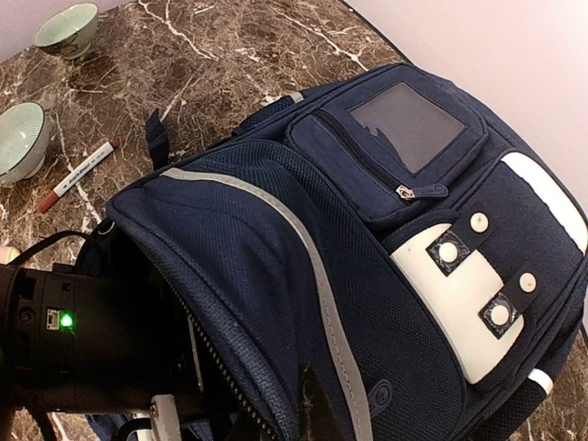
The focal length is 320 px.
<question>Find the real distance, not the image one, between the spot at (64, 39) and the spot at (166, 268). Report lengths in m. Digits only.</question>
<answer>0.467</answer>
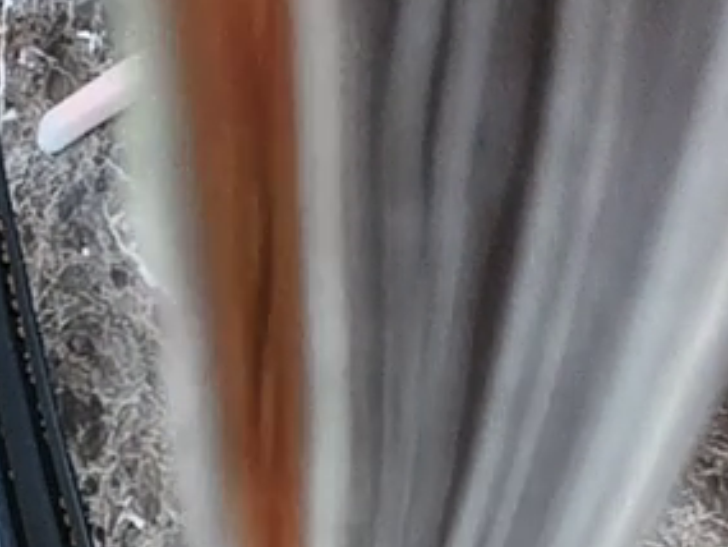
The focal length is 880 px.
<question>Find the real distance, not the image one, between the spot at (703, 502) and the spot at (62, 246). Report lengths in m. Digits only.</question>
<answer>0.307</answer>
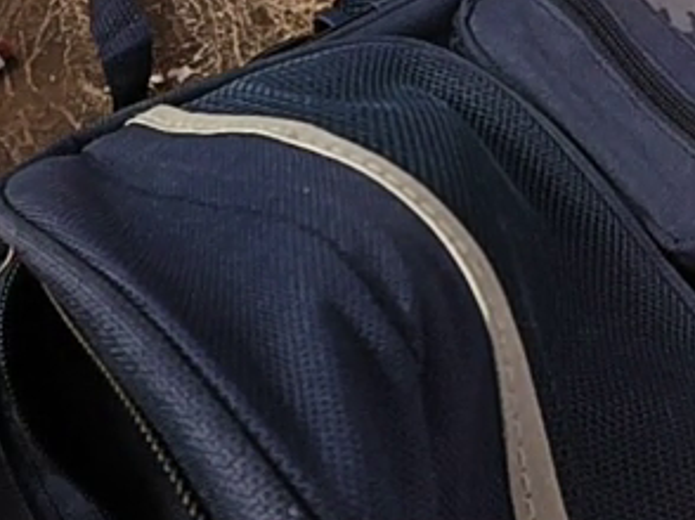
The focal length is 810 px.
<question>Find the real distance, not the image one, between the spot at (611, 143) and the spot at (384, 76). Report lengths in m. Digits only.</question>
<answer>0.067</answer>
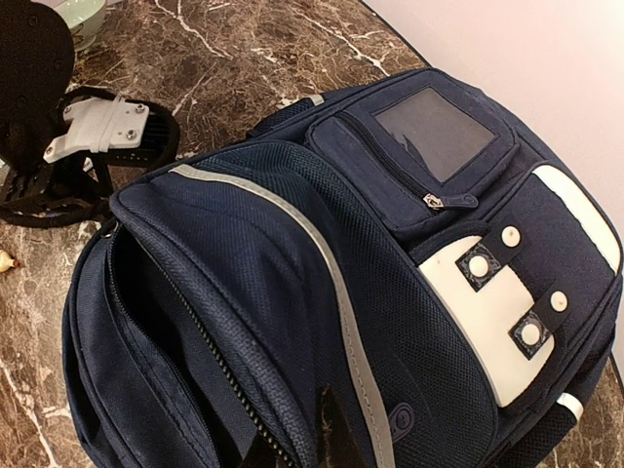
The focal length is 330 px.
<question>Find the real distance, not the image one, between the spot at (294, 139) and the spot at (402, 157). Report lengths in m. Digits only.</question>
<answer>0.083</answer>
